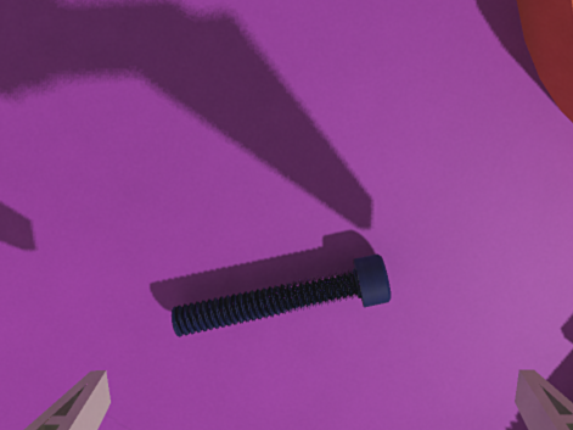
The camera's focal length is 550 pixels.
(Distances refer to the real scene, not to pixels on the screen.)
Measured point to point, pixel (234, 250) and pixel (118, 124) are 4.1 centimetres apart.
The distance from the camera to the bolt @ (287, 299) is 13.5 centimetres.
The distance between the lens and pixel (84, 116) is 12.7 centimetres.
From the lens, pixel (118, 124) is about 12.8 centimetres away.
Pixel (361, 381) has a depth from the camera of 15.5 centimetres.
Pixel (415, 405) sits 15.8 centimetres from the camera.
